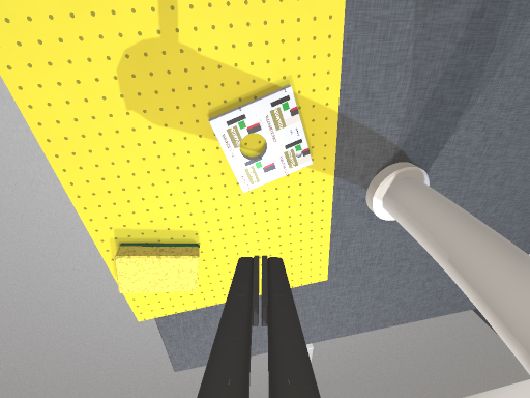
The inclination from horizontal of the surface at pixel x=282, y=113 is 0 deg.
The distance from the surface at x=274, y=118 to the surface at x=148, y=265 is 24.6 cm.
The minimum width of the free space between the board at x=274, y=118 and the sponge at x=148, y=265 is 10.5 cm.
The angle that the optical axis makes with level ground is 58 deg.
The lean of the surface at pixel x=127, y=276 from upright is 90 deg.
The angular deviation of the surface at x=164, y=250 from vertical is 0 deg.
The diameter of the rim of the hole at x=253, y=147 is 3.3 cm.
